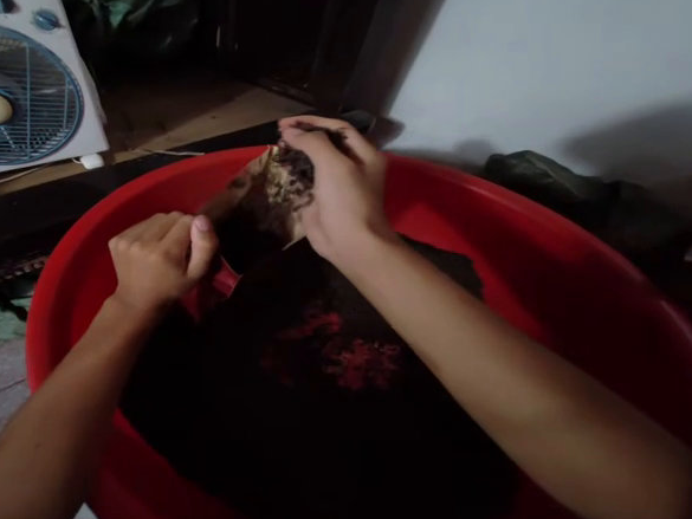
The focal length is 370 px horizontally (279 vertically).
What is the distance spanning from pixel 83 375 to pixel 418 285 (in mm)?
241

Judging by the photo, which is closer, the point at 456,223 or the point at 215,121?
the point at 456,223

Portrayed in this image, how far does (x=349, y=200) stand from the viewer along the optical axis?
25.4cm

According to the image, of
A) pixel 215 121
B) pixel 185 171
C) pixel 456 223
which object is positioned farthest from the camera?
pixel 215 121

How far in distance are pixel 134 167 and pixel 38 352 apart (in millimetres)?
507

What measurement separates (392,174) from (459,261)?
20.4 centimetres

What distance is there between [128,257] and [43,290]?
0.516 ft

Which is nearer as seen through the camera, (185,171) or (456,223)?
(185,171)

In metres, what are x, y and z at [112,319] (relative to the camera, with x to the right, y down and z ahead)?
(-0.179, 0.068, 0.267)

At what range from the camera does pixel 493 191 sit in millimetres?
601

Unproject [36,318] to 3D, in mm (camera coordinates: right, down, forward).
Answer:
(-285, 84, 294)

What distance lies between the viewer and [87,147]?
1.784 ft

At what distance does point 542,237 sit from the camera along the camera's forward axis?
23.59 inches

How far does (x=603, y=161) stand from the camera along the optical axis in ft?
3.516

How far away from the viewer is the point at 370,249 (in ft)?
0.873

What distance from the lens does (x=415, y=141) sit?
48.89 inches

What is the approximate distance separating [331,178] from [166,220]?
0.133 metres

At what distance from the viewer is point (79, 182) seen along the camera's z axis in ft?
1.904

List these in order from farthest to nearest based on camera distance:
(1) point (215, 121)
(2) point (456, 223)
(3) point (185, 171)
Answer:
(1) point (215, 121), (2) point (456, 223), (3) point (185, 171)

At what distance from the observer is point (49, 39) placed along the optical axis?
0.369 meters

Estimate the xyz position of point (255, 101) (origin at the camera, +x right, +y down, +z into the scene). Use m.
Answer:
(-0.218, -0.555, 0.926)

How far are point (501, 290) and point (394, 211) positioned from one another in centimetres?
20.1
